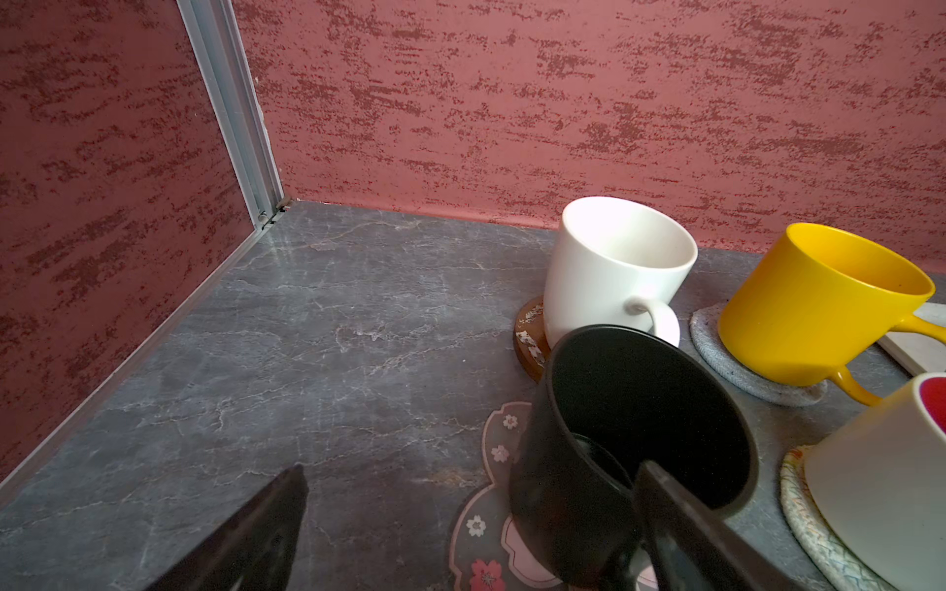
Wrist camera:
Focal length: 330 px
Input: The wooden disc at x=530, y=343: how far in front of the fingers, along the direction the hand points? I need it in mm.
Output: 164 millimetres
Input: What's the approach-axis offset to the grey coaster at x=783, y=395 from the fingertips? I need it in mm.
Output: 138 millimetres
Input: How far does the TCP still need to travel forward to reach the level of the yellow mug at x=832, y=290? I need it in mm.
Output: 130 millimetres
Input: The grey coaster at x=783, y=395, relative to the gripper: left side or right side?
Output: right
Input: How big is the sideways gap from the hand to the yellow mug at x=832, y=290, and which way? I need it in mm.
Output: right 239 millimetres
